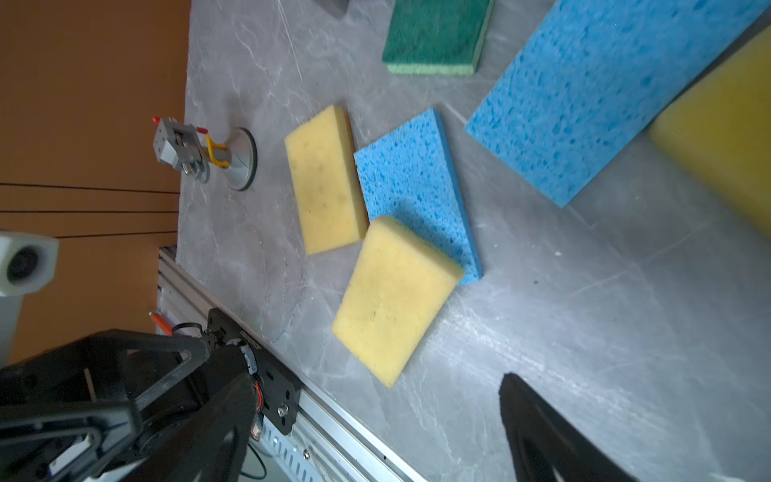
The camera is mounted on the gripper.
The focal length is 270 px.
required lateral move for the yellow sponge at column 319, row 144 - Left
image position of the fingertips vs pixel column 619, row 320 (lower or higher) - Lower
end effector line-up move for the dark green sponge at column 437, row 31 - Right: 44 mm, up: 120 mm
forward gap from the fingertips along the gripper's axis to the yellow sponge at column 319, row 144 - 192 mm
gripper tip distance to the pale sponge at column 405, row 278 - 98 mm
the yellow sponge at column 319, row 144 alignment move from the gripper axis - Left: 48 mm, up: 44 mm
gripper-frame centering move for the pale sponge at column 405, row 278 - Right: 22 mm, down: 23 mm
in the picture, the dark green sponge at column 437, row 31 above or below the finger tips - Above
